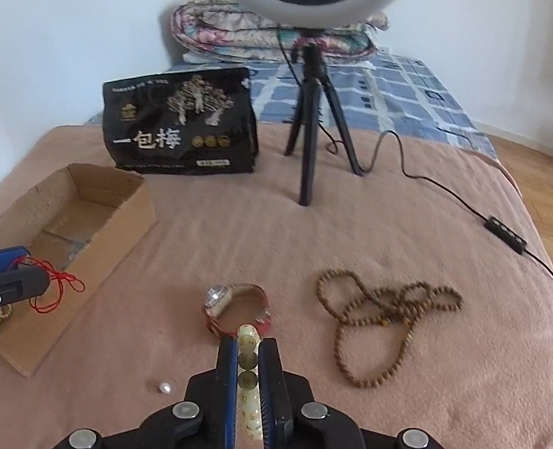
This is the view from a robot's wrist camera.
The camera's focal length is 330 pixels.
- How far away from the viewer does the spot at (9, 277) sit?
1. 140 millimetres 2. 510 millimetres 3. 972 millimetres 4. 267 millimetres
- 1.
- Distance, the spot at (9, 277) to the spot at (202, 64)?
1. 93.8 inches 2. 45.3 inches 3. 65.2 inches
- 2.
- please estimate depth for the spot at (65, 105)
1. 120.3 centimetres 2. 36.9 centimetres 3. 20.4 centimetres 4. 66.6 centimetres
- 4.
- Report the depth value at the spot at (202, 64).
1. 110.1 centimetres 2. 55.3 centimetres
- 1.
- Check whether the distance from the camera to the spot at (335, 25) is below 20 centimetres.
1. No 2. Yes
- 1.
